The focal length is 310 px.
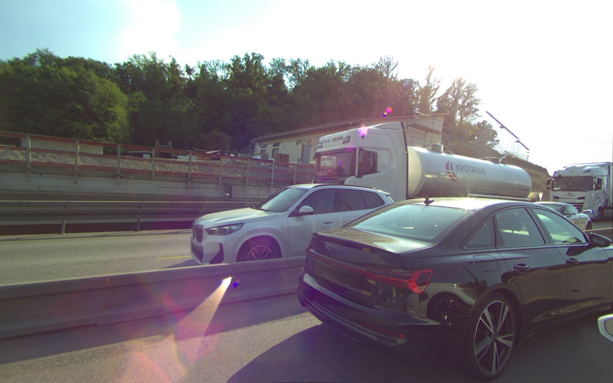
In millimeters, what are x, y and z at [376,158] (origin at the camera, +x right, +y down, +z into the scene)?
(2300, -1152, 10625)

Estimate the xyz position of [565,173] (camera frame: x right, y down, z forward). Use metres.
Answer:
(17.75, -1.34, 21.71)

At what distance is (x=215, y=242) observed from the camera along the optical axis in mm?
5304

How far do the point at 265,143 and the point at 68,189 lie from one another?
2430 cm

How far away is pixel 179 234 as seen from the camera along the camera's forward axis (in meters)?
9.49

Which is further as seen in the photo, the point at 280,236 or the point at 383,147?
the point at 383,147

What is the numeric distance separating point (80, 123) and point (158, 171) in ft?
144

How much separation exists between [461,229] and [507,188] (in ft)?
49.5

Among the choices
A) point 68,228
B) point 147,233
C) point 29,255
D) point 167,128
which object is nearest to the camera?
point 29,255

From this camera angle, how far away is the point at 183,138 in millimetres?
75103

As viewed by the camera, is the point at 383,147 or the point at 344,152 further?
the point at 344,152

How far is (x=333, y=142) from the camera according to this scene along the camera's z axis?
10738mm

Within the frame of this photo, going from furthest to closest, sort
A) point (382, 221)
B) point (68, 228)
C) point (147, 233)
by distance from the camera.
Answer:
point (68, 228) → point (147, 233) → point (382, 221)

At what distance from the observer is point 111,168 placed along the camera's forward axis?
15047mm

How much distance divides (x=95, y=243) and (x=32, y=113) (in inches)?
2301

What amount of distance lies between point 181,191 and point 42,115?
158 feet

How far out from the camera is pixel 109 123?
53258 millimetres

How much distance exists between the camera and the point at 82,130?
50.1 metres

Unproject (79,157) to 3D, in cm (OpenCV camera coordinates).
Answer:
(-1179, -179, 1612)

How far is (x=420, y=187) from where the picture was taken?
40.8ft

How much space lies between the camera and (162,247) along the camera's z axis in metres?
7.57

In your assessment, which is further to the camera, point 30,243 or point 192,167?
point 192,167

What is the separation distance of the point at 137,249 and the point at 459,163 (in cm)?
1238
